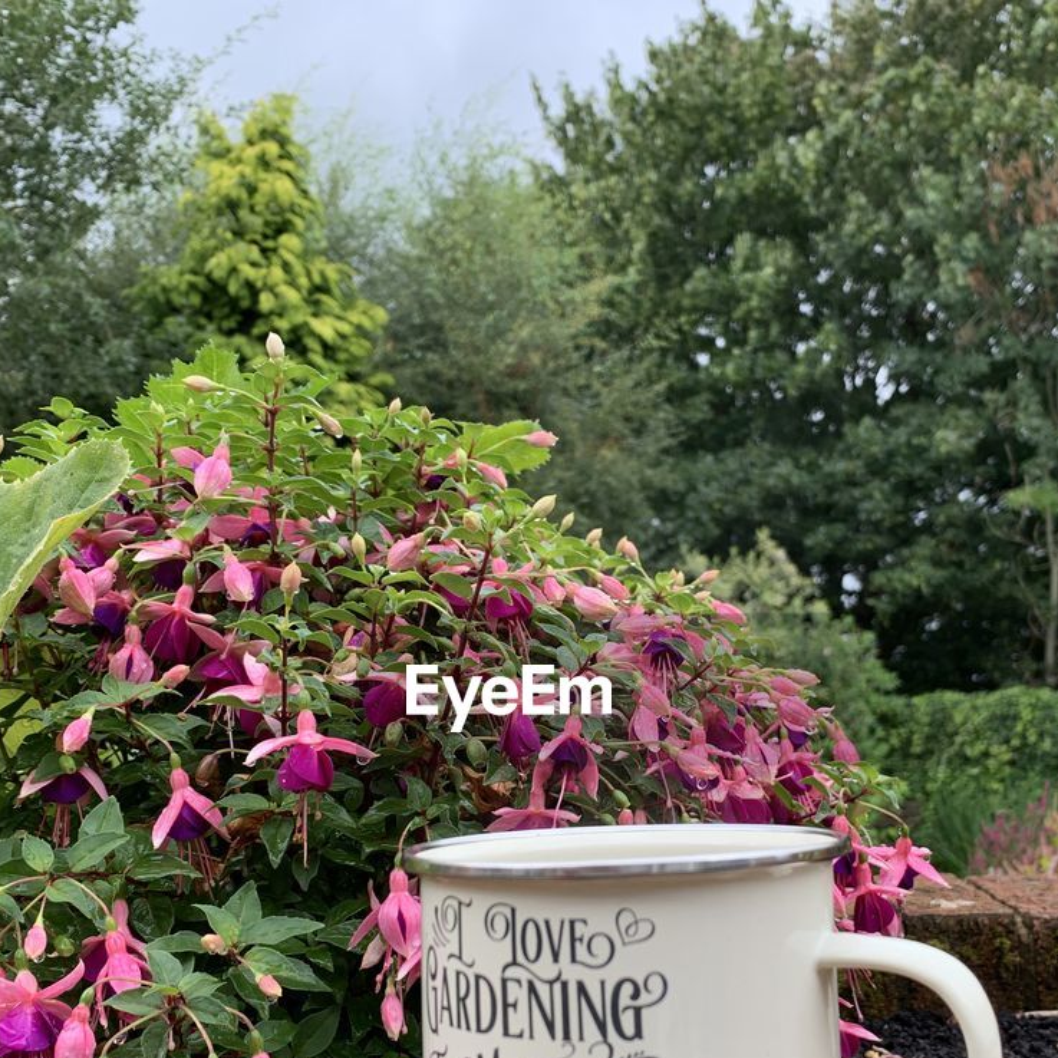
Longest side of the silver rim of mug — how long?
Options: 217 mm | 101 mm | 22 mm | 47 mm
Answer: 101 mm
